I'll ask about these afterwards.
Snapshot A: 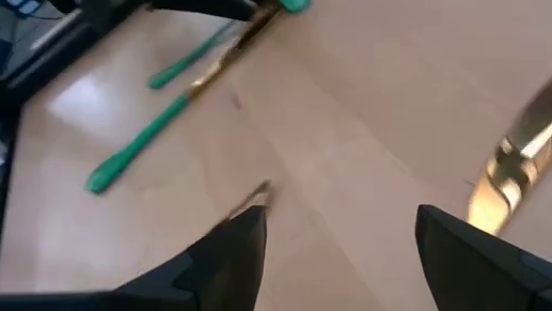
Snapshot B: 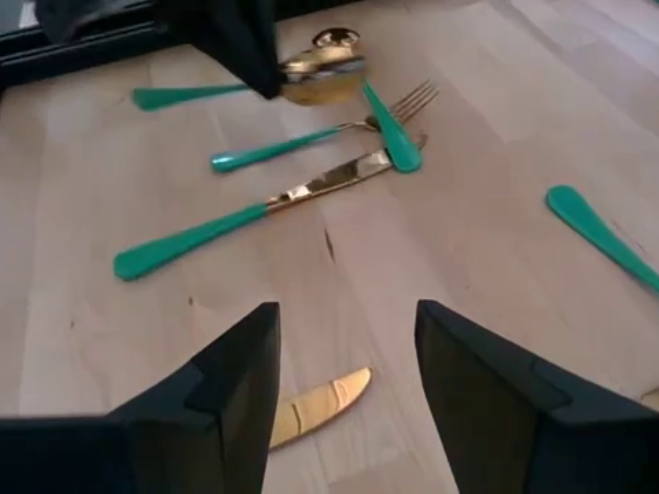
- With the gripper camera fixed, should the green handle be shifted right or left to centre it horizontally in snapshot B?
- right
